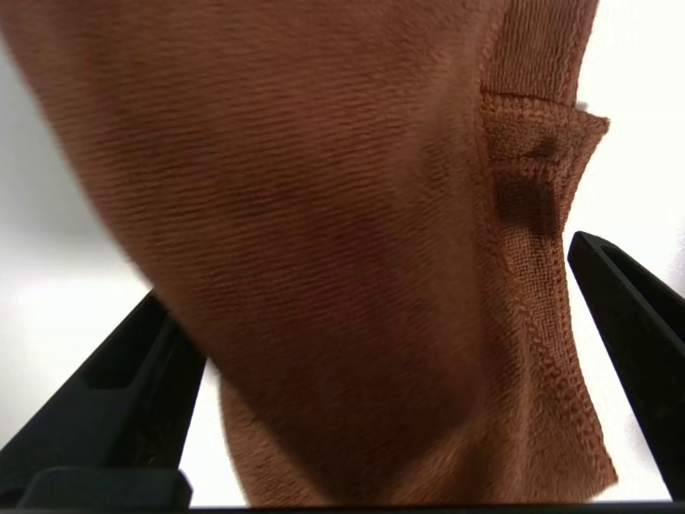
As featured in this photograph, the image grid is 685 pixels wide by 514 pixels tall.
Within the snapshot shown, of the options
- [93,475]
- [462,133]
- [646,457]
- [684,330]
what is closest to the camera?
[93,475]

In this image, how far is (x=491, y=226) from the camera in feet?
0.39

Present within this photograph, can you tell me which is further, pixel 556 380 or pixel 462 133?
pixel 556 380

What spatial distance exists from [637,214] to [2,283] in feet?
0.67

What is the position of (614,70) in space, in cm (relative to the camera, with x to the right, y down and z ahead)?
(8.0, -5.5, 13.0)

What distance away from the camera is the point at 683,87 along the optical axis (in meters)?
0.13

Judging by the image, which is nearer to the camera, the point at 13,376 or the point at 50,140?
the point at 50,140

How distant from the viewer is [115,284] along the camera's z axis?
147 mm

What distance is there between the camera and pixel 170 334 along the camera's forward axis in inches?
3.37

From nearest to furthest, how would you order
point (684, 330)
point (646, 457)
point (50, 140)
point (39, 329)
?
point (684, 330), point (50, 140), point (39, 329), point (646, 457)

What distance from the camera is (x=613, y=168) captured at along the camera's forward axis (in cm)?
14.1

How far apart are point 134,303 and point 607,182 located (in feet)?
0.51

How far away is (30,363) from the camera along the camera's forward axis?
156mm

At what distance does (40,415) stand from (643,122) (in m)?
0.17

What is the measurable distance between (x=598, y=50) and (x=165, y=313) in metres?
0.14

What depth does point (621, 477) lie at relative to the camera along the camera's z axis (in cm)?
19.2

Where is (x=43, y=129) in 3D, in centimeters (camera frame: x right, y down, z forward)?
(-8.3, -3.5, 13.0)

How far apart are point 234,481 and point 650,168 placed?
0.610 feet

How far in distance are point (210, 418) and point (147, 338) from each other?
94 millimetres

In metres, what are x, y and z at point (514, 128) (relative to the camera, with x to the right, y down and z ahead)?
(0.044, -0.033, 0.114)

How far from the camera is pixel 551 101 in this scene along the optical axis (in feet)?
0.38

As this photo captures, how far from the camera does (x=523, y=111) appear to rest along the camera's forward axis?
113 mm

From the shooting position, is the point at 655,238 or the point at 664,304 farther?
the point at 655,238
